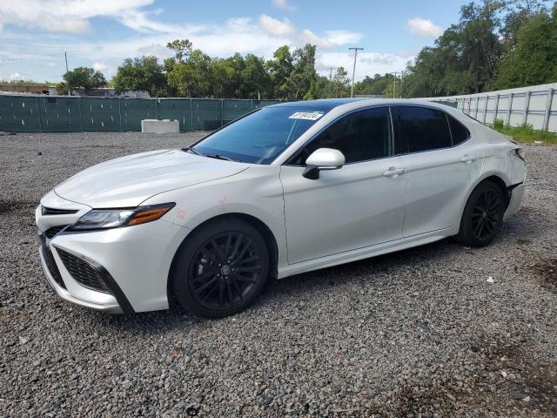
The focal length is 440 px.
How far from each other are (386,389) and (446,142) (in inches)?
107

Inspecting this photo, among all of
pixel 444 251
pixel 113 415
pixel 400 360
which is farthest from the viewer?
pixel 444 251

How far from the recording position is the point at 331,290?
12.1ft

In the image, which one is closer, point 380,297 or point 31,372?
point 31,372

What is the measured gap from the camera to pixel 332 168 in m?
3.33

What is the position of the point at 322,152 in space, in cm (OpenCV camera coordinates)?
(32, -41, 324)

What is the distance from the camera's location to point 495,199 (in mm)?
4672

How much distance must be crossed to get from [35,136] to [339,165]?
2004 cm

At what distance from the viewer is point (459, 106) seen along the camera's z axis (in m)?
38.6

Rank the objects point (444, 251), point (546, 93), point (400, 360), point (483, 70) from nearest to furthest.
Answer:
1. point (400, 360)
2. point (444, 251)
3. point (546, 93)
4. point (483, 70)

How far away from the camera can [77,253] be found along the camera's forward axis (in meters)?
2.73

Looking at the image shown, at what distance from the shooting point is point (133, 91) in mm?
74062

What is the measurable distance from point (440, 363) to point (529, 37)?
57.6 m

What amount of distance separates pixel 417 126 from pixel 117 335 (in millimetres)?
3141

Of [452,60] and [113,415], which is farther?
[452,60]

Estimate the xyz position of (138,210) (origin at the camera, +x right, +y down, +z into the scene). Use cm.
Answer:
(-87, 1, 276)

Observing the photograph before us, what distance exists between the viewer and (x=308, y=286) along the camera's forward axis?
3.79 metres

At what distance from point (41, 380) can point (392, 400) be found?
6.45 ft

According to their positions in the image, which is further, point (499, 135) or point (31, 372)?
point (499, 135)

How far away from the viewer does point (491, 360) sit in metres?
2.73

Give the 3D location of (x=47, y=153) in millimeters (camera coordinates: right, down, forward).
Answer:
(-6627, -1585, 12664)

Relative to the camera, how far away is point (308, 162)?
128 inches

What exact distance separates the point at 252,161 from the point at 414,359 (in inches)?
70.9
